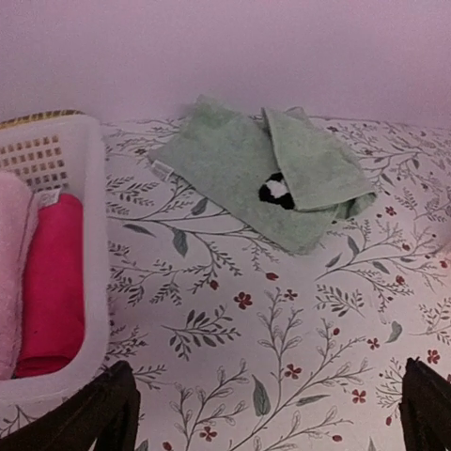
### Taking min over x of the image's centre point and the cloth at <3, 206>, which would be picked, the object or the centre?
the object

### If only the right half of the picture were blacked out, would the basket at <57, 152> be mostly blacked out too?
no

